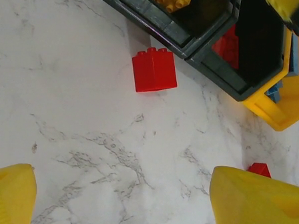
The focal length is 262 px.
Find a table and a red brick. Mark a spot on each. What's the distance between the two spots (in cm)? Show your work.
Table: pixel (9, 39), depth ≈ 21.1 cm
Red brick: pixel (154, 70), depth ≈ 26.1 cm
Difference in the image plane ≈ 12.6 cm
Depth difference = 26.1 − 21.1 = 5.0 cm
Distance = √(difference in the image plane² + depth difference²) = √(12.6² + 5.0²) = 13.6 cm
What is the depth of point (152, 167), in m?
0.287
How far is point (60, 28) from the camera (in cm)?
23.9
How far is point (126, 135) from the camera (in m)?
0.270
